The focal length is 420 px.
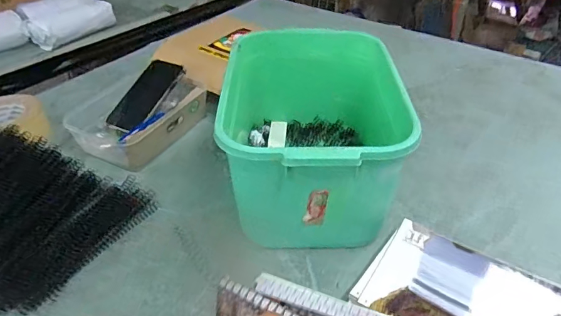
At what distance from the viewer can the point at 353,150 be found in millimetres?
452

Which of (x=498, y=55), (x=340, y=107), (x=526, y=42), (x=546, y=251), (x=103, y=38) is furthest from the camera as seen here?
(x=526, y=42)

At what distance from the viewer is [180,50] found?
0.890m

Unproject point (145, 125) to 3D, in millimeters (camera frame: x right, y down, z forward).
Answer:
(-229, -56, 711)

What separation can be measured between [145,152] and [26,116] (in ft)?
0.843

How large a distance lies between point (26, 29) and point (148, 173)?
3.490 ft

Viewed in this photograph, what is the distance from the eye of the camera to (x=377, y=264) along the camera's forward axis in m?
0.511

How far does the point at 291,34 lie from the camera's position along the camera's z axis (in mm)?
685

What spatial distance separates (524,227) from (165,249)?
0.511m

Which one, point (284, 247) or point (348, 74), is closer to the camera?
point (284, 247)

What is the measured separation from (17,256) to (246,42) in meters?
0.438

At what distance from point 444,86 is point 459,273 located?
56.9 cm

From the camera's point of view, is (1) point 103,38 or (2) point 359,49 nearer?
(2) point 359,49

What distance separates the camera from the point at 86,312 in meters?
0.502

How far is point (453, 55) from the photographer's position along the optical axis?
3.552 feet

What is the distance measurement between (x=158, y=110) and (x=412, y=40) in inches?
29.17

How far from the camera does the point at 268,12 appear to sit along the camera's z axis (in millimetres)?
1289

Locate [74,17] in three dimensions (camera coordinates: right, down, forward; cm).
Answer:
(-71.0, -48.5, 144.7)

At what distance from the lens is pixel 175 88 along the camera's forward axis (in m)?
0.808

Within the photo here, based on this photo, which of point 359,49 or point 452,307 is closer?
point 452,307

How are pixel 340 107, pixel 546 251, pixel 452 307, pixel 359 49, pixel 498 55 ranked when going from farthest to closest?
pixel 498 55 > pixel 340 107 > pixel 359 49 > pixel 546 251 > pixel 452 307

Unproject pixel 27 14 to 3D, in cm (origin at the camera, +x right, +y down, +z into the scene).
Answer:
(-86.1, -48.9, 143.5)

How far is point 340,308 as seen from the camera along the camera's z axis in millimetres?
312
